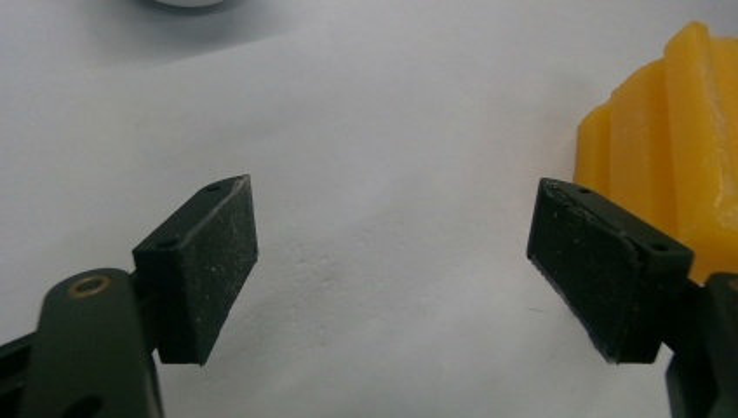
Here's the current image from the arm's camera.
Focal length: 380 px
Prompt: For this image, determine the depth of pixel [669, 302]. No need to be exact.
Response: 0.07 m

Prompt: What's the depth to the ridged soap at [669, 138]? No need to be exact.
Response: 0.14 m

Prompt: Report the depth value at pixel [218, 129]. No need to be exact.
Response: 0.17 m

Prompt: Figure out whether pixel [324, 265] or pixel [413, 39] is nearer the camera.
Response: pixel [324, 265]

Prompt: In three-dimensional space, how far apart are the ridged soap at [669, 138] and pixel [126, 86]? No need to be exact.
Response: 0.23 m

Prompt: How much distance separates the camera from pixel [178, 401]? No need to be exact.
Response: 0.12 m

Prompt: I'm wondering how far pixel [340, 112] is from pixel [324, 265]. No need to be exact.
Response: 0.08 m

